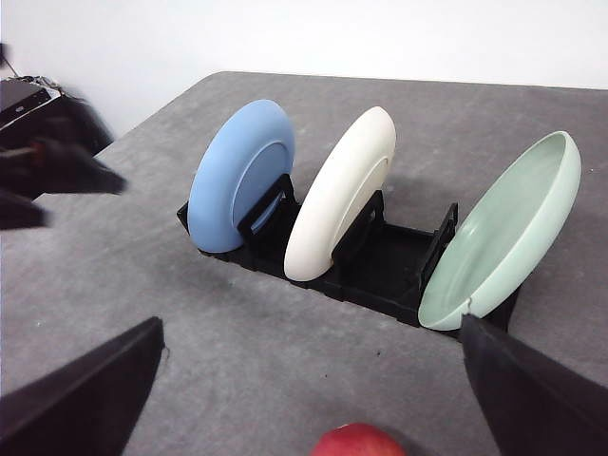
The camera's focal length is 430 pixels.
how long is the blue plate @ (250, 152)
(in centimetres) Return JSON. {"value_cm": 18.4}
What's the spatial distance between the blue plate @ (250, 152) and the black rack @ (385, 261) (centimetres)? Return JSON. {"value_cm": 19.7}
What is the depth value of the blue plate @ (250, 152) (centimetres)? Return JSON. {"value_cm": 46.0}
